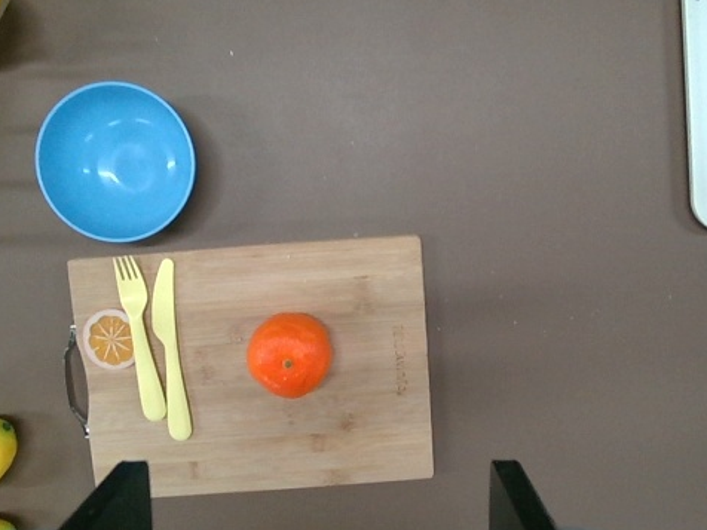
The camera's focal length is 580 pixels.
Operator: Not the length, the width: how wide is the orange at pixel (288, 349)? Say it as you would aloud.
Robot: Seven centimetres.
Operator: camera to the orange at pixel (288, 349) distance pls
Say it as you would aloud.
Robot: Forty-eight centimetres.
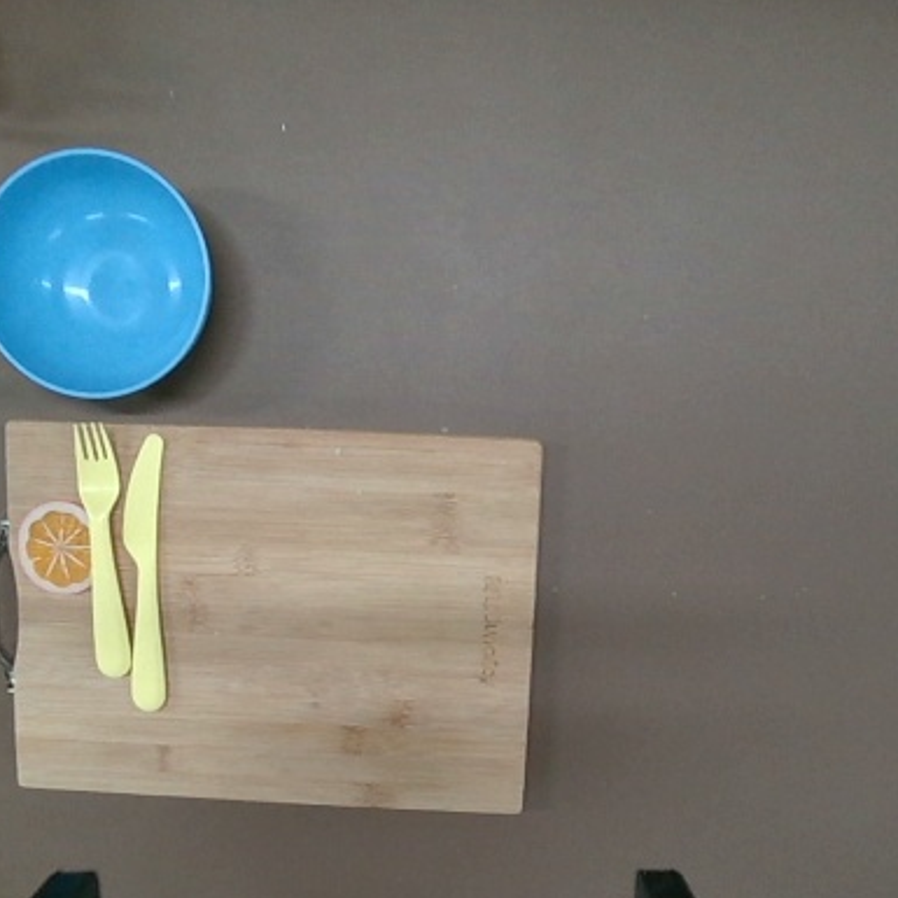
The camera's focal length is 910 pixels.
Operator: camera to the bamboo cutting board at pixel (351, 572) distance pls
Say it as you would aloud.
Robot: Fifty-five centimetres.
